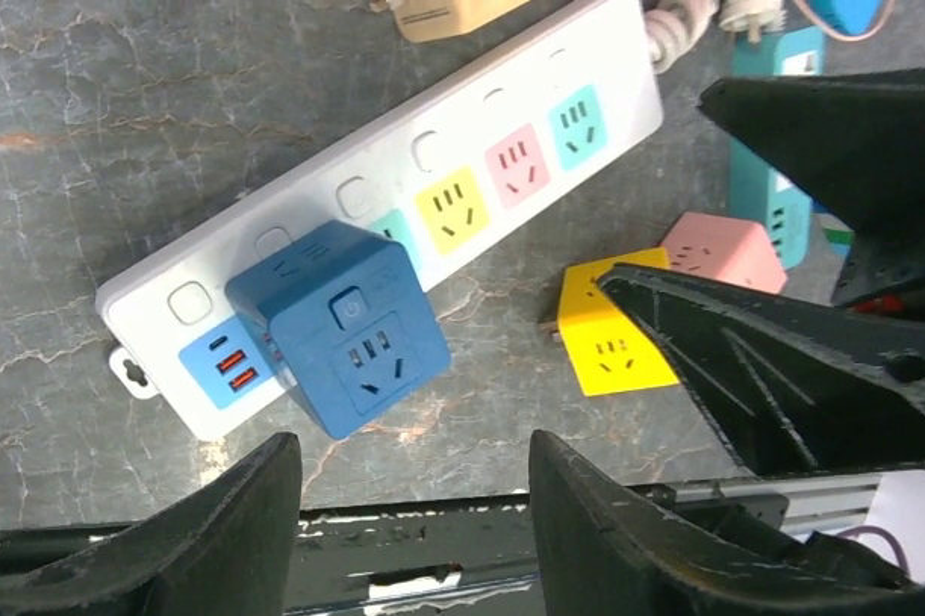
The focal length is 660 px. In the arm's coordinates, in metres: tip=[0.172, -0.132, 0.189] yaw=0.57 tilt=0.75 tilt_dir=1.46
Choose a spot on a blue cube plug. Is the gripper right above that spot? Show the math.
Blue cube plug: at (327, 295)
Where the gripper would land: (275, 343)
Offset right in the image ≈ 0.019 m
Offset up in the image ≈ 0.015 m
Image right, in the arm's axes = (cos(yaw), sin(yaw)) = (cos(0.57), sin(0.57)) = (0.842, 0.540)
Image up, in the arm's axes = (-sin(yaw), cos(yaw)) = (-0.540, 0.842)
Move = offset right × image right + offset up × image up = 0.019 × (0.842, 0.540) + 0.015 × (-0.540, 0.842) = (0.008, 0.023) m
Goal = tip + move = (0.172, -0.132) + (0.008, 0.023) = (0.180, -0.109) m
Length of the move = √(0.008² + 0.023²) = 0.024 m
Lined up (within 0.02 m)? 0.024 ≥ 0.02, so no
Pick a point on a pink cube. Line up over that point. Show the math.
Pink cube: at (715, 245)
Where the gripper would land: (275, 343)
Offset right in the image ≈ 0.297 m
Offset up in the image ≈ 0.004 m
Image right, in the arm's axes = (cos(yaw), sin(yaw)) = (cos(0.57), sin(0.57)) = (0.842, 0.540)
Image up, in the arm's axes = (-sin(yaw), cos(yaw)) = (-0.540, 0.842)
Move = offset right × image right + offset up × image up = 0.297 × (0.842, 0.540) + 0.004 × (-0.540, 0.842) = (0.248, 0.164) m
Goal = tip + move = (0.172, -0.132) + (0.248, 0.164) = (0.420, 0.032) m
Length of the move = √(0.248² + 0.164²) = 0.297 m
Already lined up (within 0.02 m)? 0.297 ≥ 0.02, so no
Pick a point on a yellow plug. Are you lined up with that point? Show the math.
Yellow plug: at (616, 362)
Where the gripper would land: (275, 343)
Offset right in the image ≈ 0.204 m
Offset up in the image ≈ -0.052 m
Image right, in the arm's axes = (cos(yaw), sin(yaw)) = (cos(0.57), sin(0.57)) = (0.842, 0.540)
Image up, in the arm's axes = (-sin(yaw), cos(yaw)) = (-0.540, 0.842)
Move = offset right × image right + offset up × image up = 0.204 × (0.842, 0.540) + (-0.052) × (-0.540, 0.842) = (0.200, 0.066) m
Goal = tip + move = (0.172, -0.132) + (0.200, 0.066) = (0.372, -0.066) m
Length of the move = √(0.200² + 0.066²) = 0.211 m
Lined up (within 0.02 m)? 0.211 ≥ 0.02, so no
